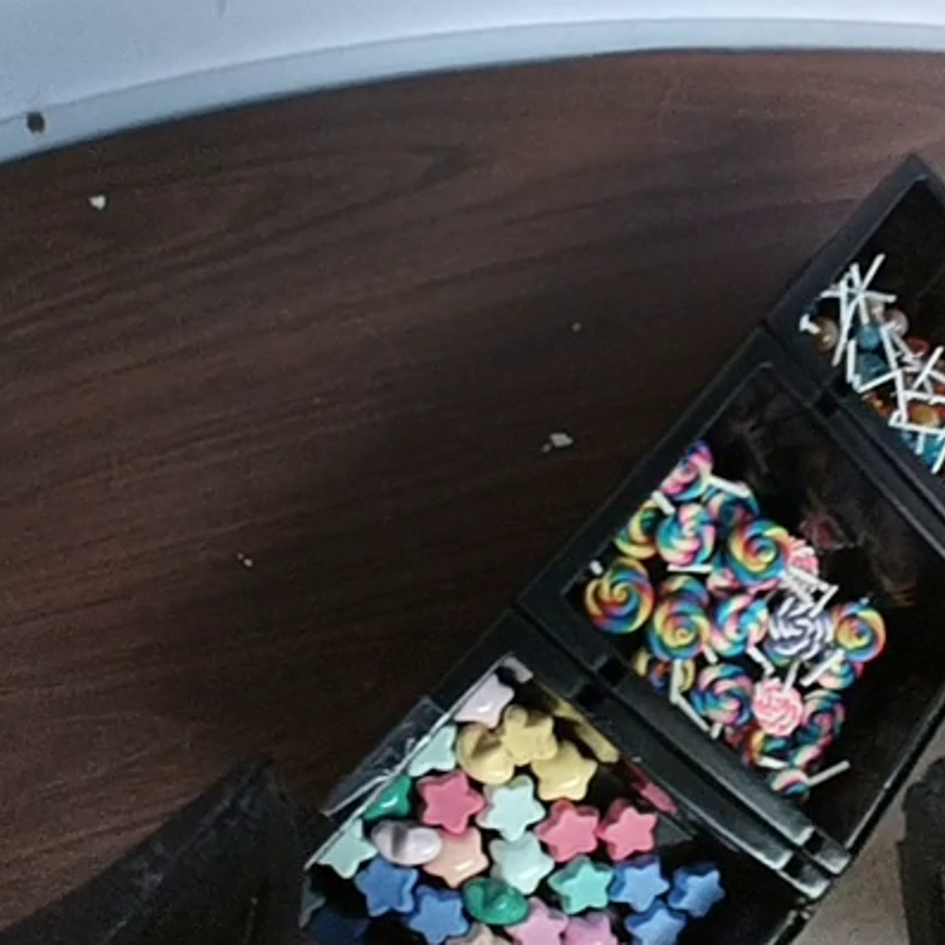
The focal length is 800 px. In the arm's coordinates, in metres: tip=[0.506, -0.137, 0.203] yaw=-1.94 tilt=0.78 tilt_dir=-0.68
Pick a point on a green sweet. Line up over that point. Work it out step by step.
Green sweet: pixel (491, 898)
Going straight down, the gripper lands at: (443, 702)
Gap right in the picture ~ 0.015 m
Gap up in the picture ~ -0.069 m
Picture right, in the arm's axes = (cos(yaw), sin(yaw)) = (cos(-1.94), sin(-1.94)) = (-0.361, -0.933)
Picture up, in the arm's axes = (-sin(yaw), cos(yaw)) = (0.933, -0.361)
Move = gap right * picture right + gap up * picture up = 0.015 * (-0.361, -0.933) + (-0.069) * (0.933, -0.361) = (-0.070, 0.011) m
Goal = tip + move = (0.506, -0.137) + (-0.070, 0.011) = (0.436, -0.126) m
Distance to move = sqrt((-0.070)**2 + 0.011**2) = 0.071 m
Lined up already (within 0.02 m)? 0.071 >= 0.02, so no
